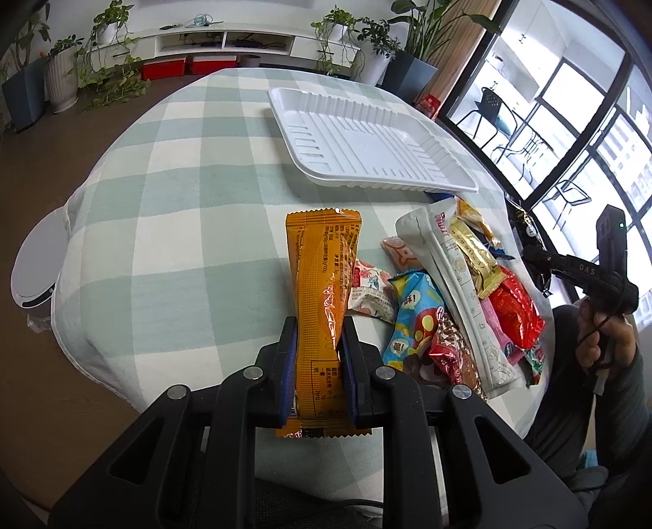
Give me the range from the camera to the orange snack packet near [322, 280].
11.9cm

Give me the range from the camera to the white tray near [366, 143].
32.5cm

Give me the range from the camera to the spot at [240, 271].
17.3cm

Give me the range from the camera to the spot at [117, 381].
11.0cm

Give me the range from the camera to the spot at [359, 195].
25.6cm

